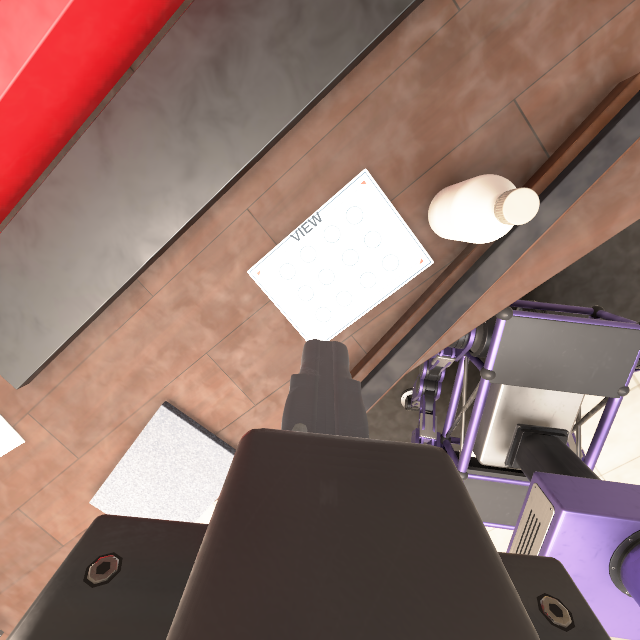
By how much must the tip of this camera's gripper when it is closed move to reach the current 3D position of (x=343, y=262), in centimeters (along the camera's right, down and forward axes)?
(3.1, -10.1, 30.5)

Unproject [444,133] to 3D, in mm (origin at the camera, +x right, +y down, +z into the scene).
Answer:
(160, -239, 422)

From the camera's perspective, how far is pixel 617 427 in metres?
1.33

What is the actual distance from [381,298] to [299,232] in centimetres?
15.2

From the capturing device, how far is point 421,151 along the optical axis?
429 mm

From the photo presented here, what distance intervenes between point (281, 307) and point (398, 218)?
0.21m

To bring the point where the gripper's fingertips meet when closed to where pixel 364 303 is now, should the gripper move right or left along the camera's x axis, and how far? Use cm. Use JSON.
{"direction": "right", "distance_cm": 6.4}

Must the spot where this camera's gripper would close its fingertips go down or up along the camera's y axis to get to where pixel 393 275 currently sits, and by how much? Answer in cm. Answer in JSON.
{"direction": "up", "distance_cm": 8.2}

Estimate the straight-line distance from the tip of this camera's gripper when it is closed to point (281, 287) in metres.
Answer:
0.33

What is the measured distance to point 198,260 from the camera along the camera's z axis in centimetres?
49.2

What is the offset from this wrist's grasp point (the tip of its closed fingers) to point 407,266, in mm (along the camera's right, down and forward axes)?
(122, -94, 300)

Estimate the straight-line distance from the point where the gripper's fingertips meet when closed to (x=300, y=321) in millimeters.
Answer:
336

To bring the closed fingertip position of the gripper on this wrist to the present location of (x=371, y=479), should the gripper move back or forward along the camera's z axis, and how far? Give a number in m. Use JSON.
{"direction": "back", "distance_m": 0.126}

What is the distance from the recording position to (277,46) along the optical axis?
39.0cm

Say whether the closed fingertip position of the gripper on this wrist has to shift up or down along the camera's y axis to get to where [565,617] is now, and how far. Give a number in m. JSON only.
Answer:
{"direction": "down", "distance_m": 0.026}

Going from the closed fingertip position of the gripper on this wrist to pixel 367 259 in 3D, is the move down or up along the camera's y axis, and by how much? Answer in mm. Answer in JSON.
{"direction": "up", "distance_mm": 104}

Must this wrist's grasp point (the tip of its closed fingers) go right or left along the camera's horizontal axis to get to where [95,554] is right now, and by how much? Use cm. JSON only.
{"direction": "left", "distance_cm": 3.6}

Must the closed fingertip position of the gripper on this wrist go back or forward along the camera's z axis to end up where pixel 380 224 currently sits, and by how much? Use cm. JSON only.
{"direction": "forward", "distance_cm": 28.6}

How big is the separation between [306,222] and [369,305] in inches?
5.90

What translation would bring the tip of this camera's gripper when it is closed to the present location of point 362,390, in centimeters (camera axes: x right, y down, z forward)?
(5.9, 8.3, 30.4)
